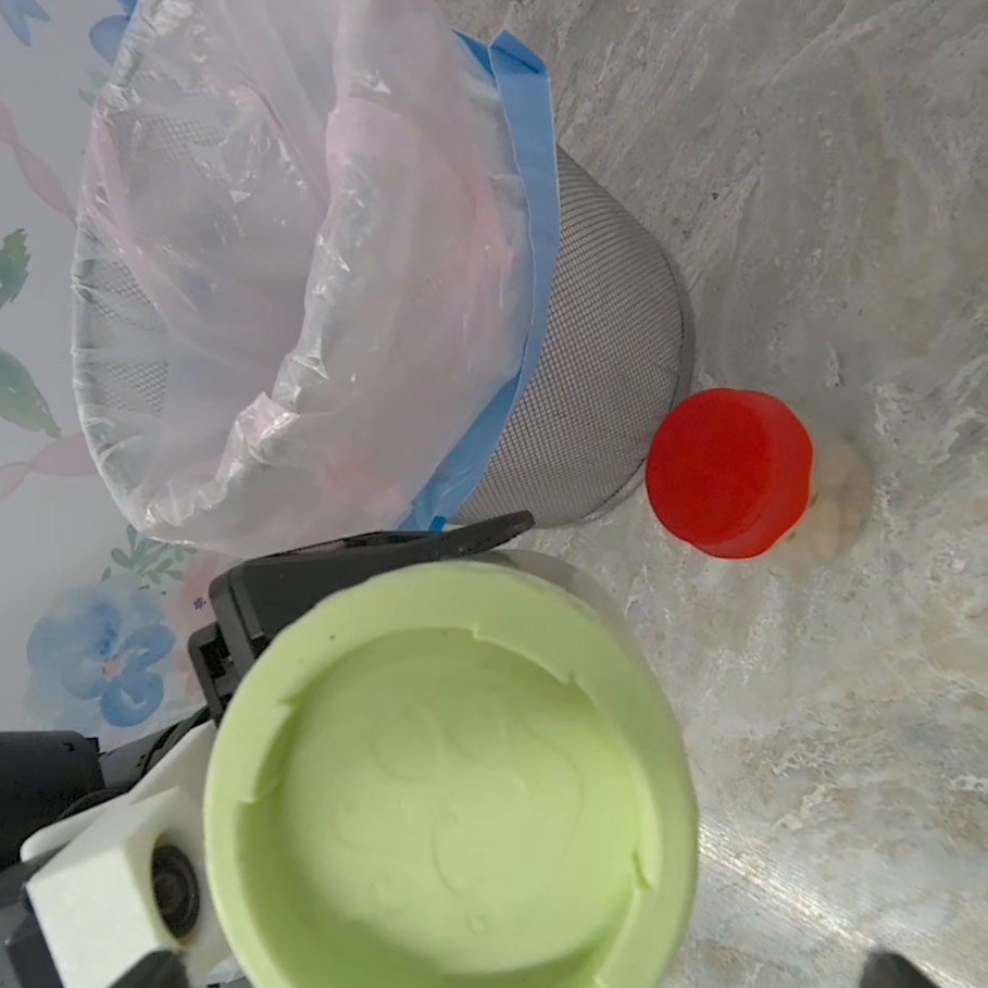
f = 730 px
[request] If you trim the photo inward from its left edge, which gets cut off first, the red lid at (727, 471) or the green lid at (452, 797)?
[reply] the green lid
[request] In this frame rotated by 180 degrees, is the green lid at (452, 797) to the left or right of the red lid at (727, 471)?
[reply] right
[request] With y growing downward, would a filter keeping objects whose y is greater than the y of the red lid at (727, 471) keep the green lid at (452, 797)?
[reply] yes
